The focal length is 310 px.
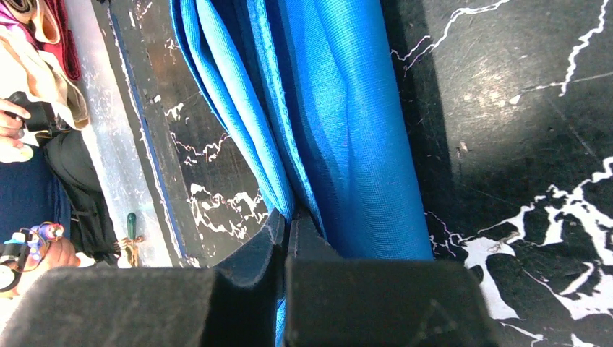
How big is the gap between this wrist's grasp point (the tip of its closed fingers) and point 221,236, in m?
0.12

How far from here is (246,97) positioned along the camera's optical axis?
12.5cm

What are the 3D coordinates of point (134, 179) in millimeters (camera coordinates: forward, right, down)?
(429, -238, 4)

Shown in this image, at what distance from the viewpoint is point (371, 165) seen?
103 mm

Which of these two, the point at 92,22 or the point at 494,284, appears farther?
the point at 92,22

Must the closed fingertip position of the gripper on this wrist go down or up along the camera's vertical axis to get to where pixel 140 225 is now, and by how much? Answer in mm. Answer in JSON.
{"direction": "down", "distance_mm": 57}

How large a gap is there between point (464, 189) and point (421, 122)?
0.081 feet

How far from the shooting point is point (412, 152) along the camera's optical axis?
105 millimetres

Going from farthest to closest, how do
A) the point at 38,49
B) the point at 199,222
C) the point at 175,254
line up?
the point at 38,49, the point at 175,254, the point at 199,222

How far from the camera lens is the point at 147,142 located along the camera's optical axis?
33.2 cm

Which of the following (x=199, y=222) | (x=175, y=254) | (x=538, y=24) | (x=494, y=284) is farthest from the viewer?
(x=175, y=254)

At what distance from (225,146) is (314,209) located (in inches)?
4.06

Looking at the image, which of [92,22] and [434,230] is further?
[92,22]

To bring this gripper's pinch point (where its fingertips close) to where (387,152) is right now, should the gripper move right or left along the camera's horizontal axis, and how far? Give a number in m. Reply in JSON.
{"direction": "right", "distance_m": 0.033}

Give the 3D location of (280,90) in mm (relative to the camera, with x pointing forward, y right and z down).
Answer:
(120, -10, -33)

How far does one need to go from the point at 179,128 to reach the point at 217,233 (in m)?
0.09

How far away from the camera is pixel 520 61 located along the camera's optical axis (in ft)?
0.25

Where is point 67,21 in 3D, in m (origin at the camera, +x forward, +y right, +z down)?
(0.483, -0.373, -0.242)

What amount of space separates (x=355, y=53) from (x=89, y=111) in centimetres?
62.6

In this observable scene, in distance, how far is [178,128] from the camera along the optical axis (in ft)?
0.84

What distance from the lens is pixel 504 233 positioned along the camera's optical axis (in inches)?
3.54

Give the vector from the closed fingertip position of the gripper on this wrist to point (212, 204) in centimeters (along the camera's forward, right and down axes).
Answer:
(9.5, -6.6, 0.4)

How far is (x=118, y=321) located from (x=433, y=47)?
97mm

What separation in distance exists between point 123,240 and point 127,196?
17.4cm

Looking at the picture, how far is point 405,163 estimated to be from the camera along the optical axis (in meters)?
0.10

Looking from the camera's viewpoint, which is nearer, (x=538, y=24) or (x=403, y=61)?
(x=538, y=24)

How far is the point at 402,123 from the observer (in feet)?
0.33
